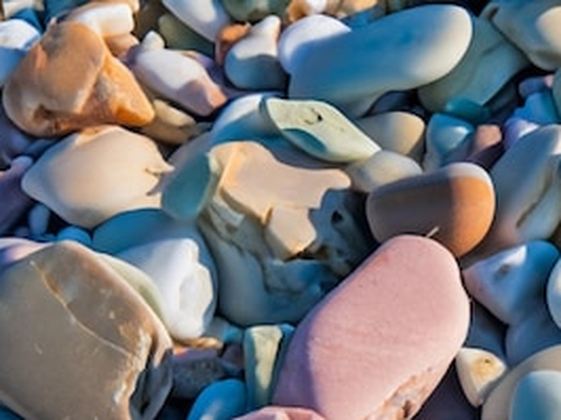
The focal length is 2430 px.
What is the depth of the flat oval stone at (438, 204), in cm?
59.9
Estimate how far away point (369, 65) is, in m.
0.646
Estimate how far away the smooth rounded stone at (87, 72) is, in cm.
64.1
